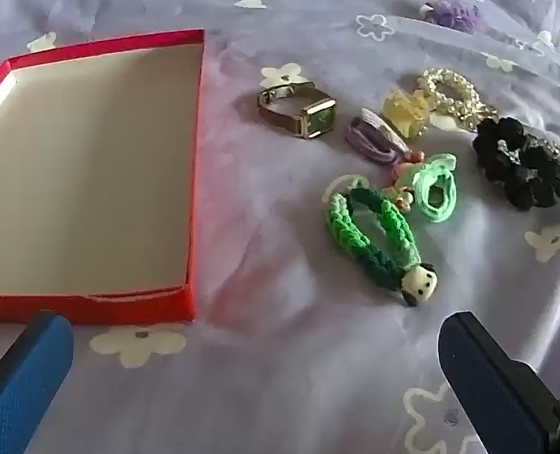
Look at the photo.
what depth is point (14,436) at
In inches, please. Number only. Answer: 2.7
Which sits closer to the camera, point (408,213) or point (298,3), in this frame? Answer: point (408,213)
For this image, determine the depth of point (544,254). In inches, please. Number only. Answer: 9.1
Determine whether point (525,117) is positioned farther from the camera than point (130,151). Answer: Yes.
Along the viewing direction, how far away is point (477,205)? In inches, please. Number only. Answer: 10.6
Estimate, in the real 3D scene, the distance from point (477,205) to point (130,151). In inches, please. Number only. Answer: 9.4
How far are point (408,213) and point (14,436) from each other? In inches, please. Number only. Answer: 9.3
